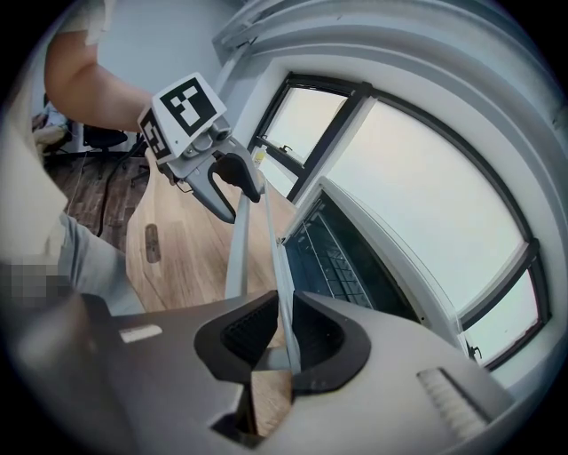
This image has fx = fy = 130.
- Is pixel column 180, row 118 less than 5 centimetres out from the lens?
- no
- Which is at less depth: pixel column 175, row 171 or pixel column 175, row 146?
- pixel column 175, row 146
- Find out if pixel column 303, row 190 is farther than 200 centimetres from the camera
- no
